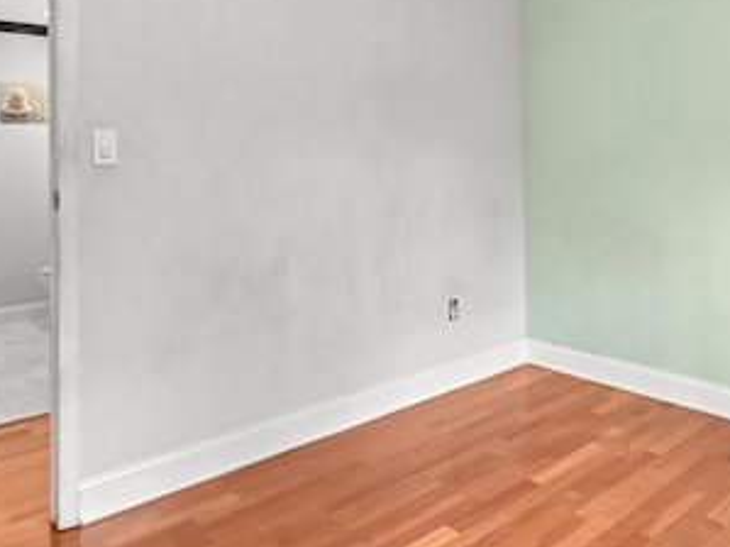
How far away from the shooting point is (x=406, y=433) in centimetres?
303

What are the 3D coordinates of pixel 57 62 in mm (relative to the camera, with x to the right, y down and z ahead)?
(-1023, -730, 2315)

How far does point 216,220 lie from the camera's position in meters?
2.68

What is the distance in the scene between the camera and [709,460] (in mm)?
2563

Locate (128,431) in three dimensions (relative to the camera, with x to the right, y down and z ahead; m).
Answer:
(-0.82, 0.54, 2.58)

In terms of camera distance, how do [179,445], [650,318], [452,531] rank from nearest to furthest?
[452,531], [179,445], [650,318]

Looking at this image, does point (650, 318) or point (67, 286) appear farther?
point (650, 318)

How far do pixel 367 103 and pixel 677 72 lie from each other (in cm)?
150

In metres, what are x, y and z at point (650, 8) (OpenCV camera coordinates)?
(1.42, -1.31, 2.95)

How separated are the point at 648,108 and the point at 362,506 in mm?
2235

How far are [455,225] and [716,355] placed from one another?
143 centimetres

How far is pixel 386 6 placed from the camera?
304 centimetres

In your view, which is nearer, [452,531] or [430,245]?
[452,531]

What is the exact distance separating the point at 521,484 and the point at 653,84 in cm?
197

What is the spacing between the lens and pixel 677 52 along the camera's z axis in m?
2.88

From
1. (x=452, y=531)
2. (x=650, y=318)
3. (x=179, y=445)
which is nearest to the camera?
(x=452, y=531)

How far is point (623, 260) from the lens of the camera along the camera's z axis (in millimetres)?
3281

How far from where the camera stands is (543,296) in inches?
148

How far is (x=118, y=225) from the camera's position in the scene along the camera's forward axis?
8.13 ft

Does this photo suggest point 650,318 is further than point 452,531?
Yes

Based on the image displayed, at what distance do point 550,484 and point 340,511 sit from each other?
0.77 metres

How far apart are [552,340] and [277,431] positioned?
1676 millimetres

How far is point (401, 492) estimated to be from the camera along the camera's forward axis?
2.53 m
